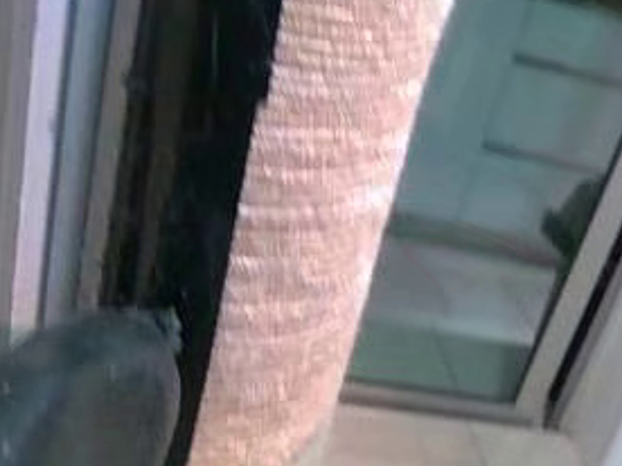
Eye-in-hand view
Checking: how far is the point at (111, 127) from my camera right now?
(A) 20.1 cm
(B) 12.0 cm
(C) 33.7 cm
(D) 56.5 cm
(B)
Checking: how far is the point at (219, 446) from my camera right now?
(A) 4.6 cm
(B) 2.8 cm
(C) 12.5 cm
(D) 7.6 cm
(C)
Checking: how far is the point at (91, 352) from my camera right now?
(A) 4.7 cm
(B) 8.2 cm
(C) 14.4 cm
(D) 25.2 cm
(B)
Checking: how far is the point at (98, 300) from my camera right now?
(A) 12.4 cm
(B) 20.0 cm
(A)
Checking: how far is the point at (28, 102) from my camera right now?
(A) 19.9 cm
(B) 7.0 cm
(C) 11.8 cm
(C)
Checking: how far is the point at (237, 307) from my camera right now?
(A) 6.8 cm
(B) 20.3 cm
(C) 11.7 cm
(C)
